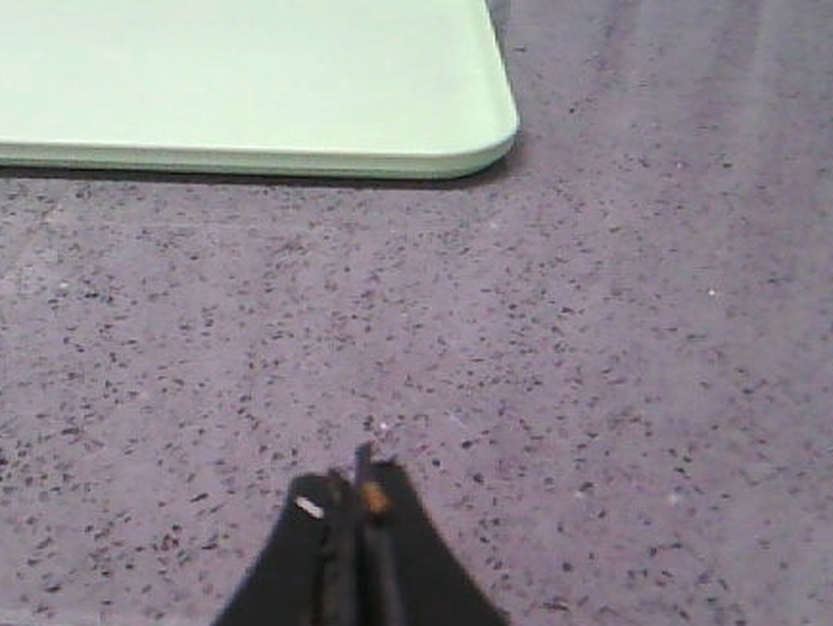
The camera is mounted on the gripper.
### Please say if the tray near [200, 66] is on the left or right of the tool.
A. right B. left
B

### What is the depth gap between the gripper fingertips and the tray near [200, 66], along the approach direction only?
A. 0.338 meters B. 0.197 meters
A

